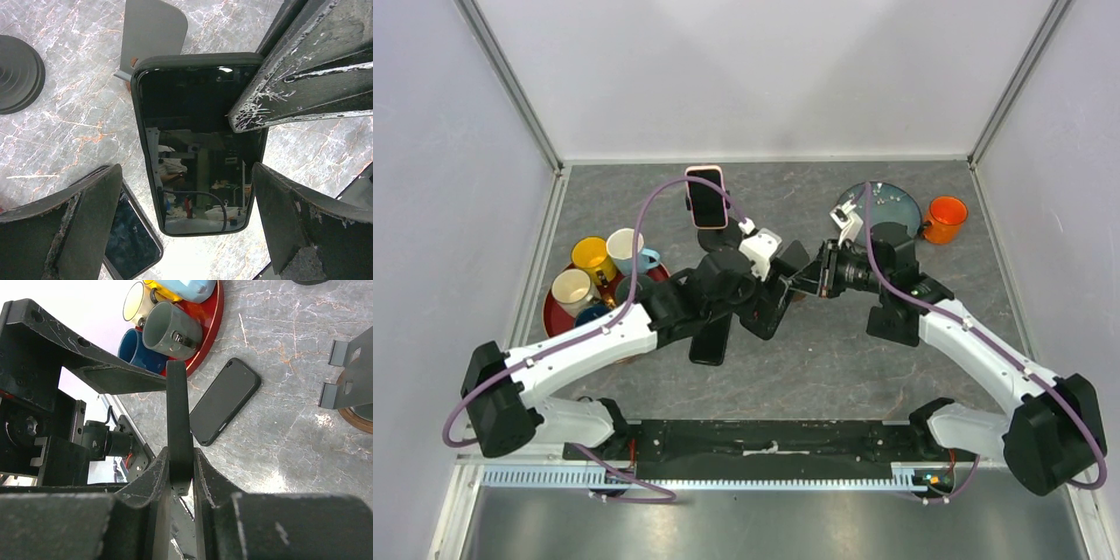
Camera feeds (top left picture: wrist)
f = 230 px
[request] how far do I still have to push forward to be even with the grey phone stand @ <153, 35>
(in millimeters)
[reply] 158 mm
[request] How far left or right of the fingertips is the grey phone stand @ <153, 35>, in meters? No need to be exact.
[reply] 0.04 m to the left
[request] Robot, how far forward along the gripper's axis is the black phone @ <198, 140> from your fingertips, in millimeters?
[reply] 7 mm
